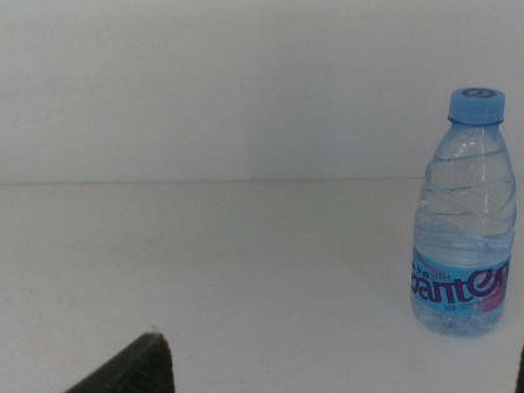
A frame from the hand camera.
**Question:** Which is shorter in length in real life, the blue cap at (478, 102) or the bottle?
**Answer:** the blue cap

**Question:** To reach the bottle, which vertical direction in the picture must the blue cap at (478, 102) travel?
**Answer:** down

